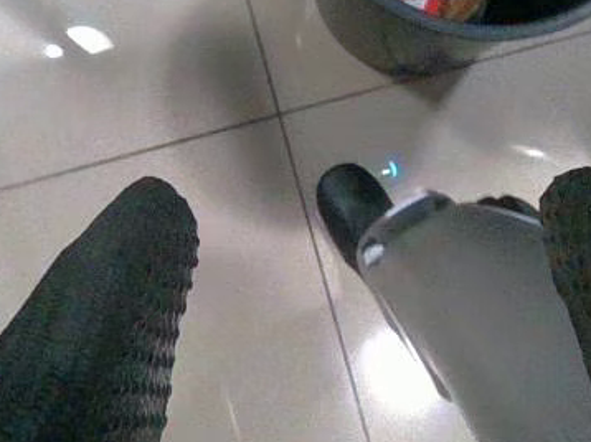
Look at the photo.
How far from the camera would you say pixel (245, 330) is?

25.8 inches

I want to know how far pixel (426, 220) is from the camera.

12.2 inches

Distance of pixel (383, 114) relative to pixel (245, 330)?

9.8 inches

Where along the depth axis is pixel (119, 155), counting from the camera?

25.4 inches

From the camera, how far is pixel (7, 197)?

25.5 inches

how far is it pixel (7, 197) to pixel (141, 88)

6.5 inches

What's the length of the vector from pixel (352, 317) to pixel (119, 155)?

10.8 inches

